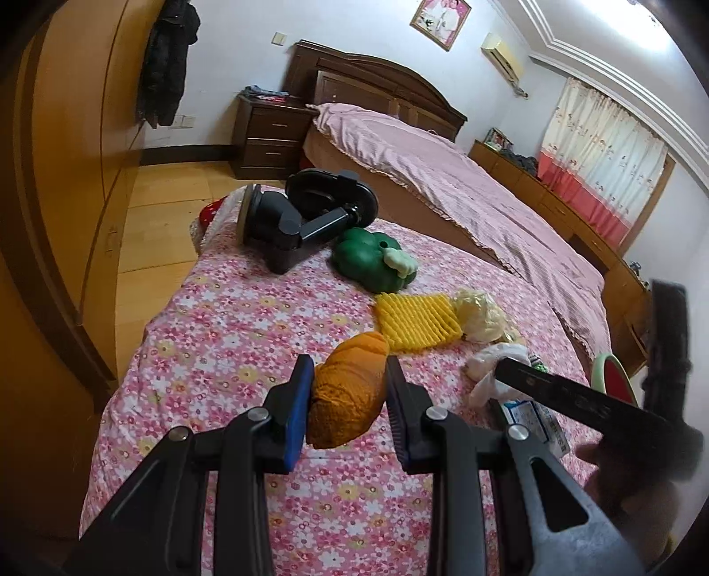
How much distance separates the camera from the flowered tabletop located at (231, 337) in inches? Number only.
7.0

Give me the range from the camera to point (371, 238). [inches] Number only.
11.8

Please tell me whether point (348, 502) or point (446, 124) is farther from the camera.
point (446, 124)

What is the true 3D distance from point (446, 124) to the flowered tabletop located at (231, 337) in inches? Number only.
119.6

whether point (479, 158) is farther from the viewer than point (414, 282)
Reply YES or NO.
YES

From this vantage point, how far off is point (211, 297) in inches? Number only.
7.6

